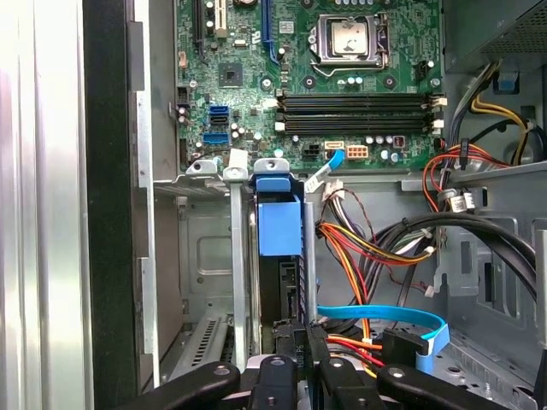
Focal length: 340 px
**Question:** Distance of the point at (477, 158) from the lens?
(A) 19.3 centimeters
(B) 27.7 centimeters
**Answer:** B

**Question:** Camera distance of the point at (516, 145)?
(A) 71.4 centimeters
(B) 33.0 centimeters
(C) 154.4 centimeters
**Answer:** B

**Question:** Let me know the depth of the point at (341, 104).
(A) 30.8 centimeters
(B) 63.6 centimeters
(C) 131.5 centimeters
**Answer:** A

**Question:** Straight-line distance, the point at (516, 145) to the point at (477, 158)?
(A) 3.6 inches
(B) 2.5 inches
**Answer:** A

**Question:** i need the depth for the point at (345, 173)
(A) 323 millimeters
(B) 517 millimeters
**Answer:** A

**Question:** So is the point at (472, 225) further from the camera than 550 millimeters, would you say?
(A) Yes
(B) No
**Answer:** B

